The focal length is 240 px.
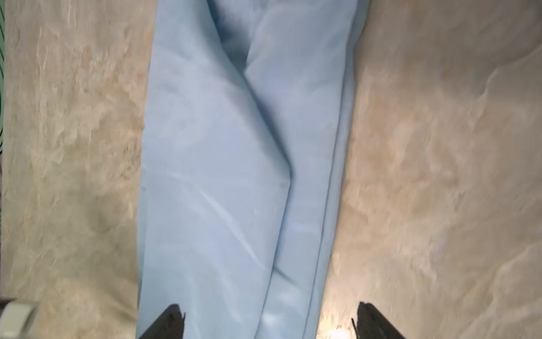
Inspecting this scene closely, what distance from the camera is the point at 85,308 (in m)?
0.39

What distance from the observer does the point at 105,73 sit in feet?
1.19

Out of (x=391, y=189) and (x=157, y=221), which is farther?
(x=157, y=221)

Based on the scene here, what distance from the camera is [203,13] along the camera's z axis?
0.801ft

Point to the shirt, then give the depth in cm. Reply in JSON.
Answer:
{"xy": [234, 152], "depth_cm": 24.5}

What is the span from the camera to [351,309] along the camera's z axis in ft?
0.77

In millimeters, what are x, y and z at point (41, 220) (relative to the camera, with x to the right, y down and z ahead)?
(-414, 86, 433)

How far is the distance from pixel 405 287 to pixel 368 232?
0.05m

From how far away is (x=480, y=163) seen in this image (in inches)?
7.78

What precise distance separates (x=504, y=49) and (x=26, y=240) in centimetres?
72.7

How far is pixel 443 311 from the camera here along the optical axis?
20.6 centimetres

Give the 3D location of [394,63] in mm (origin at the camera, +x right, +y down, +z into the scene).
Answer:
(109, -87, 221)

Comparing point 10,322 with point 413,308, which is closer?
point 413,308

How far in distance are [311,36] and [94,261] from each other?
43.1 cm

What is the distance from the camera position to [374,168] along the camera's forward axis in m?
0.23

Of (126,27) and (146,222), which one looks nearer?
(146,222)

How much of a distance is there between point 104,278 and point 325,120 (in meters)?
0.40

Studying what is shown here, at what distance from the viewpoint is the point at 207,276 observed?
10.13 inches
